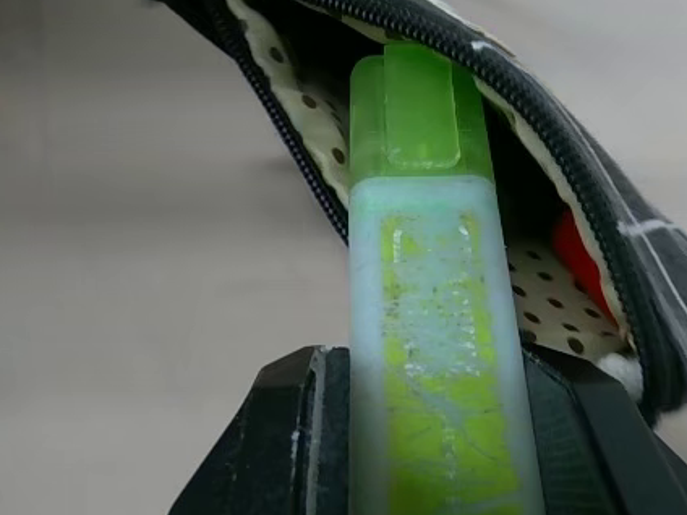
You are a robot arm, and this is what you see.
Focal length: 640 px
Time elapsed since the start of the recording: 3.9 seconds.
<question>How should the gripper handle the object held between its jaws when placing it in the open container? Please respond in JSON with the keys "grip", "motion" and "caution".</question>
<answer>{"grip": "Hold it firmly by its sides without squeezing excessively", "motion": "Guide it slowly through the opening and release it once it is inside", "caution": "Avoid catching the zipper or the fabric edges"}</answer>
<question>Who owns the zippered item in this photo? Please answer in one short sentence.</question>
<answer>The photo does not show who owns it, so I cannot tell.</answer>
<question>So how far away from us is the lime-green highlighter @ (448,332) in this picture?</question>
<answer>From where the picture was taken, the lime-green highlighter @ (448,332) is about 3.3 inches away.</answer>
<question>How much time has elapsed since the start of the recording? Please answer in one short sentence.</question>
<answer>The elapsed time is 3.9 seconds.</answer>
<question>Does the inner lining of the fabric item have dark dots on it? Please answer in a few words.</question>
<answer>Yes, it has dark dots.</answer>
